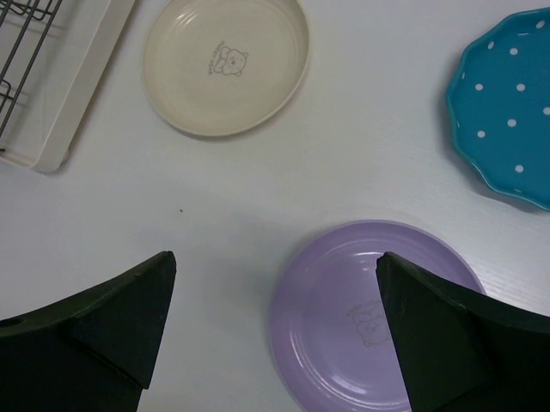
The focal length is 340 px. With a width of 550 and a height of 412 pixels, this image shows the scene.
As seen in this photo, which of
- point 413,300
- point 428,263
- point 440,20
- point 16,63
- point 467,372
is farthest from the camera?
point 16,63

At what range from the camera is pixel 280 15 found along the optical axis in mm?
384

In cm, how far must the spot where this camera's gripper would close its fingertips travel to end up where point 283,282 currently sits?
18.7

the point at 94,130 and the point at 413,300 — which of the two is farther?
the point at 94,130

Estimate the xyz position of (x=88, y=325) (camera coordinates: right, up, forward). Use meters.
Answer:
(-0.047, -0.028, 0.081)

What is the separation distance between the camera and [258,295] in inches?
13.81

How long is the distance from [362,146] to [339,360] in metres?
0.215

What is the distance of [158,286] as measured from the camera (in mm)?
128

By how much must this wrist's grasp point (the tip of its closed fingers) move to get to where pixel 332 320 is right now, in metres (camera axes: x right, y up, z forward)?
(0.052, -0.086, 0.181)

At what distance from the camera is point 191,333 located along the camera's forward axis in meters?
0.358

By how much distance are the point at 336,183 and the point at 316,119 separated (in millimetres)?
74

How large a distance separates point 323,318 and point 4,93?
479mm

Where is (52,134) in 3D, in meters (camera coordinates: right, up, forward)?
(-0.258, 0.086, 0.378)

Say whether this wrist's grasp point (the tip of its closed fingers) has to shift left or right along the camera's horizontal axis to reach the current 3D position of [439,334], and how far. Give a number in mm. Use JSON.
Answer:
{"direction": "right", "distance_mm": 46}

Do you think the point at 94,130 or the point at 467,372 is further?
the point at 94,130

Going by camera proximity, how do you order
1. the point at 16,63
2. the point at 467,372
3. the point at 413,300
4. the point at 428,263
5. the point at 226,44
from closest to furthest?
the point at 467,372 → the point at 413,300 → the point at 428,263 → the point at 226,44 → the point at 16,63

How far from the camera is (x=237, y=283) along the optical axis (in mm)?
357

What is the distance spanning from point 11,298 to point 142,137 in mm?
252

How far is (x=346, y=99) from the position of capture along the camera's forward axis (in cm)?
36.2

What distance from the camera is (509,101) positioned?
1.058 ft

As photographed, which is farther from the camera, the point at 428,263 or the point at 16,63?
the point at 16,63

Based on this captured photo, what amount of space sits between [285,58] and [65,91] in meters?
0.277

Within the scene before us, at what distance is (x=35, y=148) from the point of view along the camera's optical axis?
403 mm

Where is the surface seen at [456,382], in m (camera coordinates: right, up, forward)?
(0.044, -0.043, 0.084)

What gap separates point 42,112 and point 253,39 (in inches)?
10.82

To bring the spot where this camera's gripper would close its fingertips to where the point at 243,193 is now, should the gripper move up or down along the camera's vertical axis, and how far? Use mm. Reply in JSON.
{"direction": "up", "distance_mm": 40}

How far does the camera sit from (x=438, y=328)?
0.304ft
